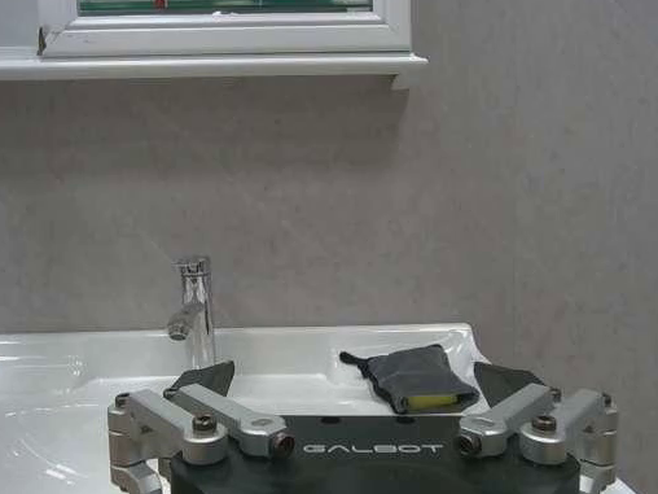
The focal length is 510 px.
From this vantage point, how far off is the surface at (408, 201), in centimetres? Number only. Answer: 79.2
distance from camera to the surface at (246, 219), in centimetres? Number only. Answer: 78.6
For this image, determine the depth of the surface at (188, 280). In centimetres, please. Number only. Answer: 69.6
Checking: how far is the surface at (408, 201) from the surface at (174, 140), in centimetres? Number only. Answer: 37.2
